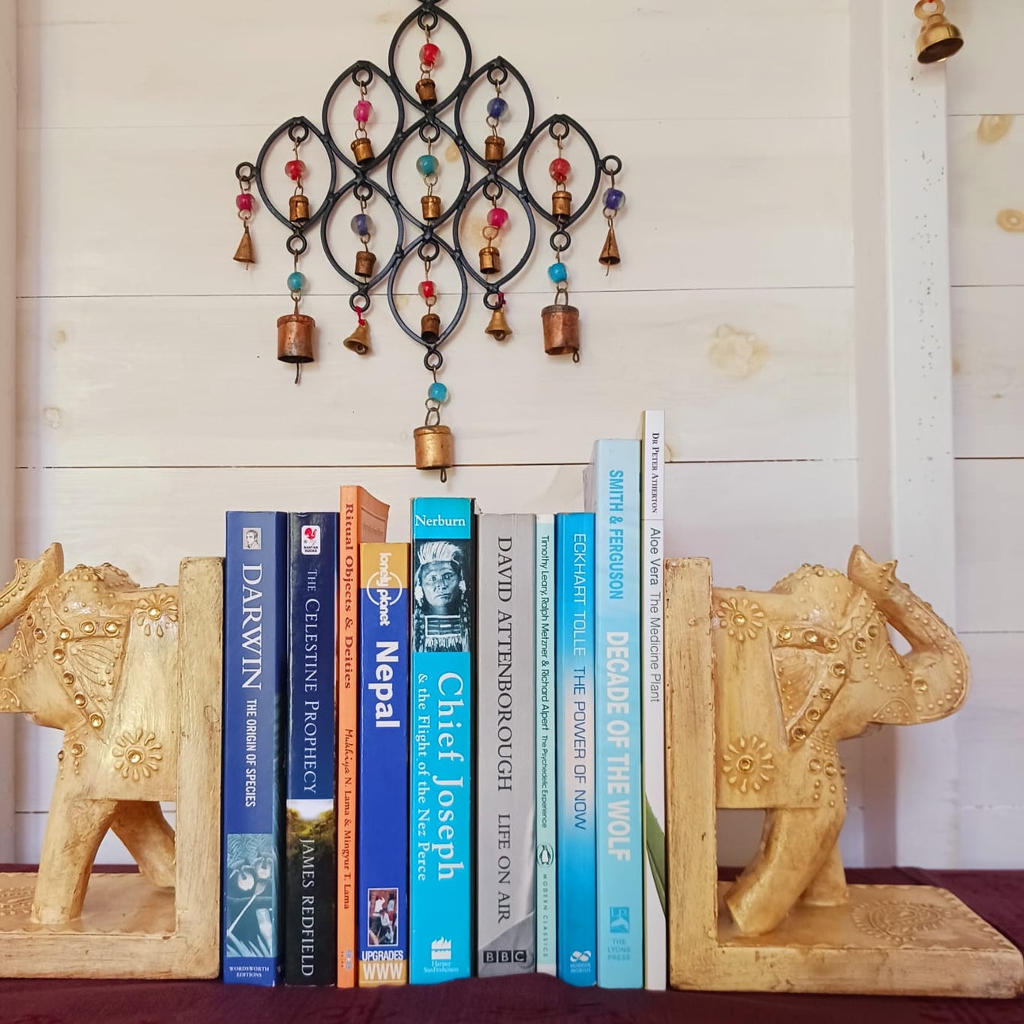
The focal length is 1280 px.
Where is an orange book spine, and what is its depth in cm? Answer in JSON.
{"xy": [351, 541], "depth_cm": 53.3}
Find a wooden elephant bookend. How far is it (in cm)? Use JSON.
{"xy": [102, 777], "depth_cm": 54.1}
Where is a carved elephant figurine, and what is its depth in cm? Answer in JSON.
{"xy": [815, 705], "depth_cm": 53.2}
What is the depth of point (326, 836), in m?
0.53
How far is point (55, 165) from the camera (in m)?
0.73
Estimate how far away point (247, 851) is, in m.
0.53
